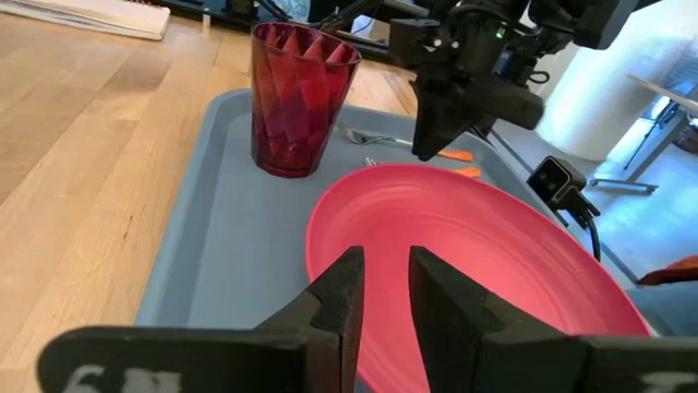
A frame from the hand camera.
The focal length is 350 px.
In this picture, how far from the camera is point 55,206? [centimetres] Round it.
Somewhere near 24 cm.
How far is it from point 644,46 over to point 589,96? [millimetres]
Roughly 469 mm in a straight line.
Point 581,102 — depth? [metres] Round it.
It's roughly 3.00 m from the lens.
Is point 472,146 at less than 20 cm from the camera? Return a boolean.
false
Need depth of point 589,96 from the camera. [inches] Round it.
About 116 in from the camera.
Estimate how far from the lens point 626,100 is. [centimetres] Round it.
Estimated at 284 cm.
